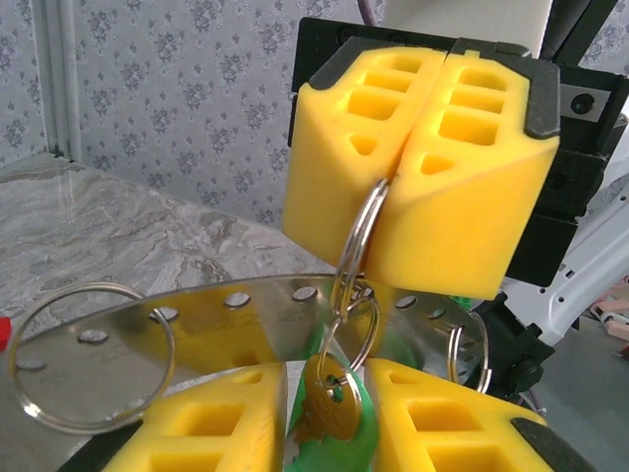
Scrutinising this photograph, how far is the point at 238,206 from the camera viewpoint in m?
0.772

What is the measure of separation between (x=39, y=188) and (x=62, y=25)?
28.0 centimetres

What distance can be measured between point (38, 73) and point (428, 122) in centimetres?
82.0

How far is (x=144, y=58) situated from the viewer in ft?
2.164

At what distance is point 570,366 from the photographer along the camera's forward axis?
59.8 cm

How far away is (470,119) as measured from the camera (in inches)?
2.90

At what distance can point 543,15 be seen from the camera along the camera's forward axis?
11.7 centimetres

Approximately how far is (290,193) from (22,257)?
0.543 metres

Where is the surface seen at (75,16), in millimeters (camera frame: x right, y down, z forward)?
(-410, -370, 641)

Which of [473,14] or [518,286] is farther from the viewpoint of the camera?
[518,286]

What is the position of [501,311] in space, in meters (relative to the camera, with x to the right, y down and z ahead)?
(0.195, 0.080, 0.409)

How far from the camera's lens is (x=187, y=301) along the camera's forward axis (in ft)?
0.259

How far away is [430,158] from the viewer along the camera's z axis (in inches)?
2.52

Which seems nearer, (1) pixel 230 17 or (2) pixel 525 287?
(2) pixel 525 287

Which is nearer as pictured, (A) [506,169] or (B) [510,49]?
(A) [506,169]

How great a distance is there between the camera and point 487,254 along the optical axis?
7.1 cm

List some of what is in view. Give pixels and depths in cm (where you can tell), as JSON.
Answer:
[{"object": "green-headed key", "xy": [325, 402], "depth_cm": 8.0}, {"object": "keyring", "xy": [360, 231]}]

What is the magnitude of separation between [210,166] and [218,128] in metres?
0.079
